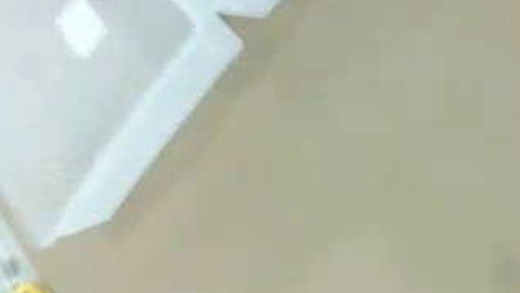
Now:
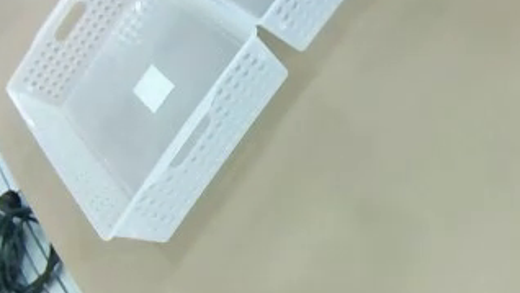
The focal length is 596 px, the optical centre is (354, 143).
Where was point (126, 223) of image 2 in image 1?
[64, 226]
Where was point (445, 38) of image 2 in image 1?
[443, 42]
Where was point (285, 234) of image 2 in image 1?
[239, 242]
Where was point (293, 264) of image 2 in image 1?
[248, 276]
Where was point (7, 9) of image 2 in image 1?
out of view
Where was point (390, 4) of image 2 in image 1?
out of view
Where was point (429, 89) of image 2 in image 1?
[415, 106]
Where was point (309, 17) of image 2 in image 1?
out of view
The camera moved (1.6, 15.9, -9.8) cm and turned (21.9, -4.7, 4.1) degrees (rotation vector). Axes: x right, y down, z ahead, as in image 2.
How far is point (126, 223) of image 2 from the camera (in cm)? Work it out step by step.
Same point in image 1: (64, 226)
Lens distortion: too large to triangulate
Estimated depth ≈ 46.0 cm
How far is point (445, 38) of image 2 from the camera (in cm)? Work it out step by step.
Same point in image 1: (443, 42)
Lens distortion: small
With the camera's turn undone = (443, 42) rotated by (-21.9, 4.7, -4.1) degrees = (496, 265)
Parallax in y = 265 - 38 = 227 px
Pixels from centre = 265 - 143 = 122 px
Depth = (focal length * move down - pixels from centre * move ahead) / parallax = (596 * 15.9 - 122 * (-9.8)) / 227 = (9476.4 - (-1195.6)) / 227 = 10672 / 227 = 47.0 cm
